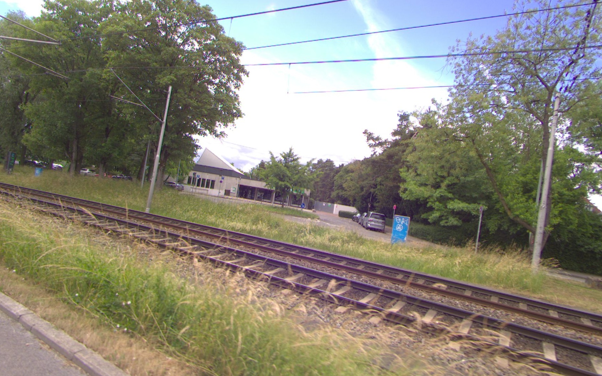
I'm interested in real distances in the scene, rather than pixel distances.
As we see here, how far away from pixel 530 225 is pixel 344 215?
42.9 meters

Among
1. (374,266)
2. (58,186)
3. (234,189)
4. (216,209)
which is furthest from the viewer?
(234,189)

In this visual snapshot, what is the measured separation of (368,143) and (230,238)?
3355 cm

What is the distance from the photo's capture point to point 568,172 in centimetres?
2515

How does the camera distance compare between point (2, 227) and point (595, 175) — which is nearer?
point (2, 227)

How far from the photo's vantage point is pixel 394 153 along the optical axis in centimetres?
3722

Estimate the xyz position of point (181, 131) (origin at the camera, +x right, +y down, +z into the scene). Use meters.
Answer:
(-9.48, -4.35, 27.19)

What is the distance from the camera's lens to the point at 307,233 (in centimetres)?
1707

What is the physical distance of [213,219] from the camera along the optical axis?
63.6 ft

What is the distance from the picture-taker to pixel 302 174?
127ft

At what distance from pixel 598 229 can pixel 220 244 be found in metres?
27.5

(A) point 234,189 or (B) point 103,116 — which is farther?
(A) point 234,189

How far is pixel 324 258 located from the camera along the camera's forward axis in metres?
11.7

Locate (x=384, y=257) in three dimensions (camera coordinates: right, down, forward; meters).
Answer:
(3.60, 2.86, 14.25)

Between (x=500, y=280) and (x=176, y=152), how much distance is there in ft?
75.1

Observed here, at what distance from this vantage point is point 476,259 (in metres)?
14.6

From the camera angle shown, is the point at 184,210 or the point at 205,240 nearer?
the point at 205,240

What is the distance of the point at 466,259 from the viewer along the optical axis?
566 inches

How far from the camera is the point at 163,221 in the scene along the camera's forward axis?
52.9 feet

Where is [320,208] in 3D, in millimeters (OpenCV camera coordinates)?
(4489, 4452, 75661)

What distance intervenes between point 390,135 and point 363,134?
136 inches

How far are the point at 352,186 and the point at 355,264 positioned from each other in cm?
5000

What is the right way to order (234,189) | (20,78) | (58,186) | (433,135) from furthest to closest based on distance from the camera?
(234,189) > (20,78) > (58,186) > (433,135)
